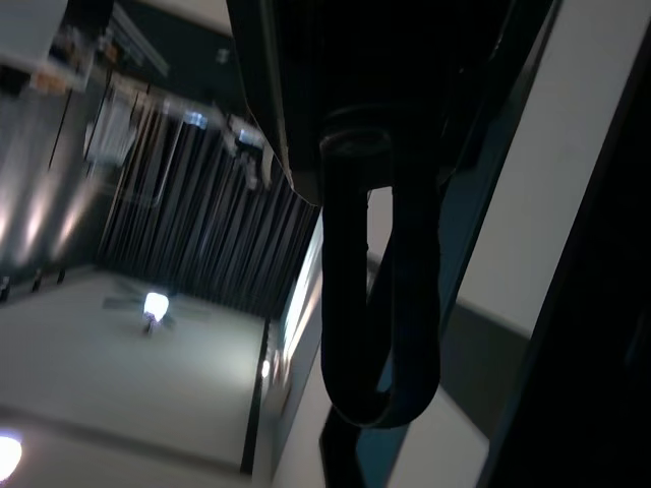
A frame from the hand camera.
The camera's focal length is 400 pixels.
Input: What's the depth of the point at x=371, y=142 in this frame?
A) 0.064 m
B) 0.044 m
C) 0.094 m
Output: A
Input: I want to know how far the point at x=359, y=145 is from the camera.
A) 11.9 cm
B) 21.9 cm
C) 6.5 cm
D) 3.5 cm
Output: C
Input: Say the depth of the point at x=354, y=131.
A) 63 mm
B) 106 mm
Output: A
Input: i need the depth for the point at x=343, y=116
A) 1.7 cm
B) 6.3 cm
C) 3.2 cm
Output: B
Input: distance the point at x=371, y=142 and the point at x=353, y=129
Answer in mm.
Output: 4 mm
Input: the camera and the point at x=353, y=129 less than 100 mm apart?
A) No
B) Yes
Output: B
